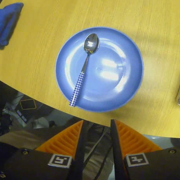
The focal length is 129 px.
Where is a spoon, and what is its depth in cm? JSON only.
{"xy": [83, 69], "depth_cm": 30.2}
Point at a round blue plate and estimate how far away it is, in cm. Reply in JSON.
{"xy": [113, 82], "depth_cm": 29.5}
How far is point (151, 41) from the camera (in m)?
0.29
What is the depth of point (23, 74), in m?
0.36
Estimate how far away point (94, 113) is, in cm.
30.4
